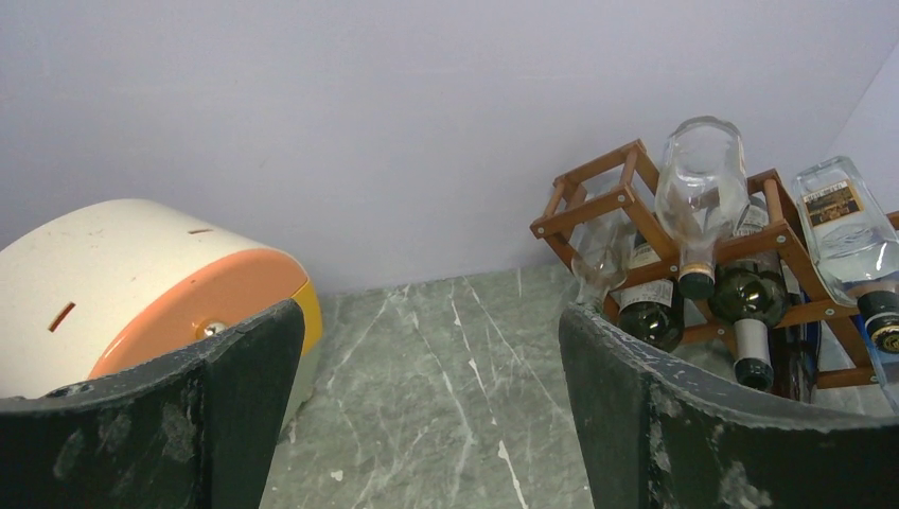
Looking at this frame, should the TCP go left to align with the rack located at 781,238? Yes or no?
No.
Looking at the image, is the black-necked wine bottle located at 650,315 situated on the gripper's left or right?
Right.
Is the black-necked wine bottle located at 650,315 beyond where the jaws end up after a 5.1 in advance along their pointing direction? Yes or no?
Yes.
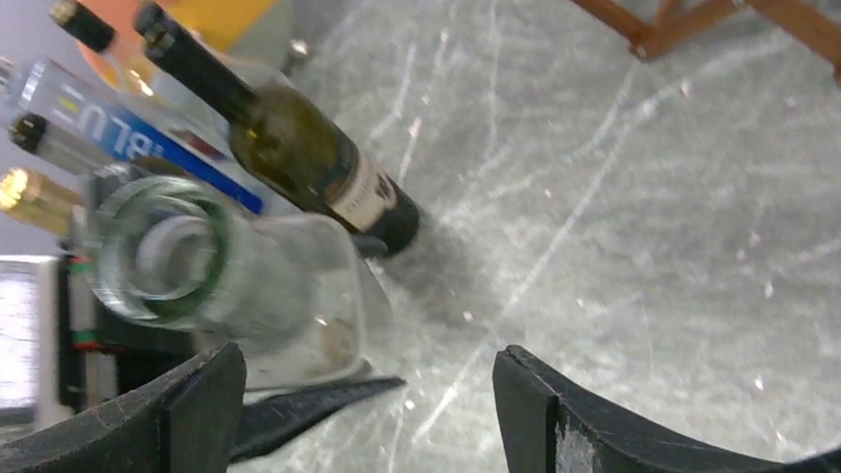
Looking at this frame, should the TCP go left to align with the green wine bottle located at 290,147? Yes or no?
Yes.
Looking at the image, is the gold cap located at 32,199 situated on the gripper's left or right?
Left.
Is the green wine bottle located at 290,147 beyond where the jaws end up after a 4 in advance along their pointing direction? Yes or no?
Yes.
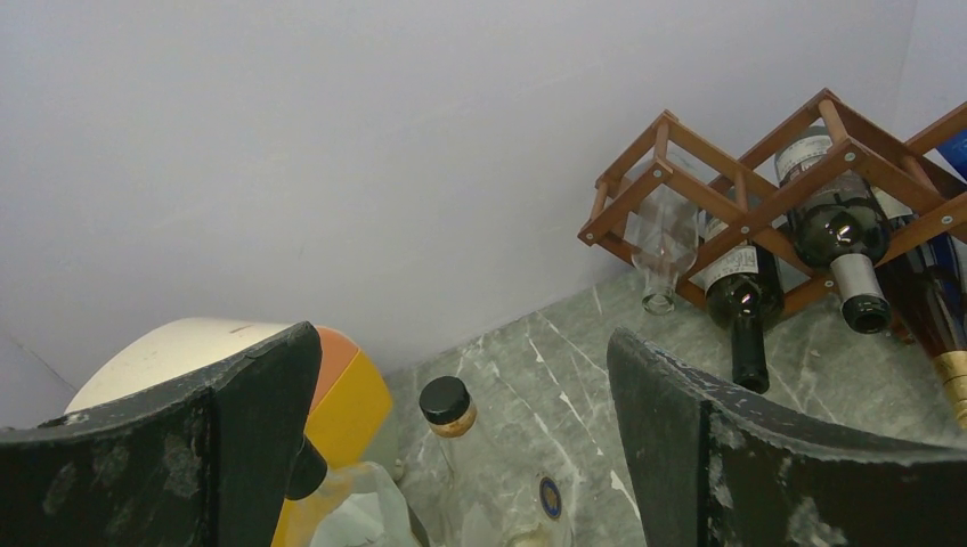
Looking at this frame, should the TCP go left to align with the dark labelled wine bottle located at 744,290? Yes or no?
No.
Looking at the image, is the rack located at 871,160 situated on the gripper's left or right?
Right.
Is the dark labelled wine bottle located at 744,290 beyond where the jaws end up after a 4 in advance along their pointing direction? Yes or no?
Yes.
